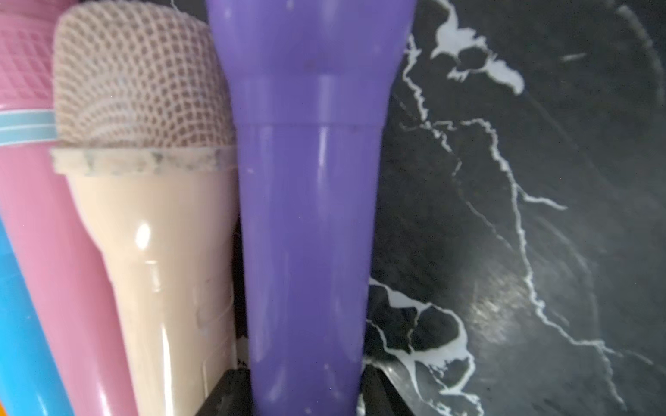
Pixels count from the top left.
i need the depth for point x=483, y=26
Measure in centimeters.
It's 8.3cm away.

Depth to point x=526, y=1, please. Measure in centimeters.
Close to 8.1cm.

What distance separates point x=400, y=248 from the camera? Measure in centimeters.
Roughly 9.7cm from the viewpoint.

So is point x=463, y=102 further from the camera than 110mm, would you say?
nope

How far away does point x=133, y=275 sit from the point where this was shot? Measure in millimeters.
It's roughly 69mm from the lens.

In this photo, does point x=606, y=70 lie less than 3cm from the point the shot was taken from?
nope

